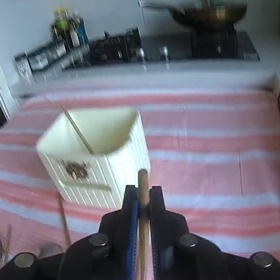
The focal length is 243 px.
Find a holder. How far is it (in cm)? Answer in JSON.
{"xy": [95, 158], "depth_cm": 33.3}
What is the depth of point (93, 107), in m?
0.724
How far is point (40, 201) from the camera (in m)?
0.437
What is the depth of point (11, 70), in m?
0.954
